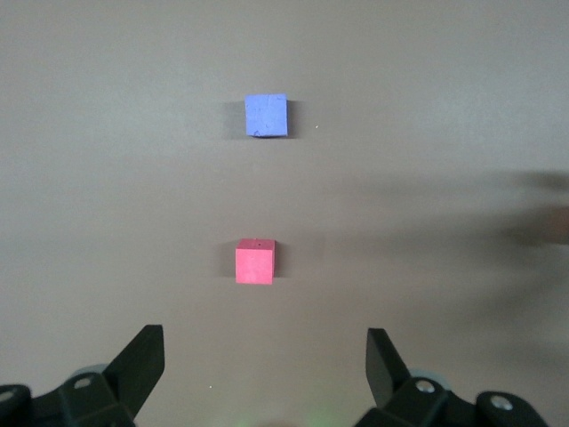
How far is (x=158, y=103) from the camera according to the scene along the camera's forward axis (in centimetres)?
56.7

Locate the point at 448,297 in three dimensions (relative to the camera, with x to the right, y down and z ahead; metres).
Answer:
(0.294, 0.146, 0.626)

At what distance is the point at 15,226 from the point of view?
24.07 inches

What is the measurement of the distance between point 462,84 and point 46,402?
0.635m

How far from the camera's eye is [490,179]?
582 mm

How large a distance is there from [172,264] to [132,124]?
252mm

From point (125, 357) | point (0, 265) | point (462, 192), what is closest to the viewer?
point (125, 357)

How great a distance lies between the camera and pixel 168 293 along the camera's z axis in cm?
63.3

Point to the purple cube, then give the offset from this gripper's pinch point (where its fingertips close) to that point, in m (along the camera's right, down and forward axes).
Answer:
(267,116), offset (-0.020, -0.212, 0.352)

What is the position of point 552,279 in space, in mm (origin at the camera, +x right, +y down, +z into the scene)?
(478, 113, 616)

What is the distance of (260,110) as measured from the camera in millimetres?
514

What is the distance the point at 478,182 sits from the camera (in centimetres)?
58.4

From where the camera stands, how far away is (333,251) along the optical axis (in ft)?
2.007

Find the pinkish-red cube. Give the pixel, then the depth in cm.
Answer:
[255,261], 56.0 cm

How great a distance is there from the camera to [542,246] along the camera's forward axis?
23.78 inches

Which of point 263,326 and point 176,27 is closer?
point 176,27

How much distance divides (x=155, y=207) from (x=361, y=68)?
41.7 cm

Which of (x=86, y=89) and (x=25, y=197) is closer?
(x=86, y=89)

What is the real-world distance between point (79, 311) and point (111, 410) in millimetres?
663
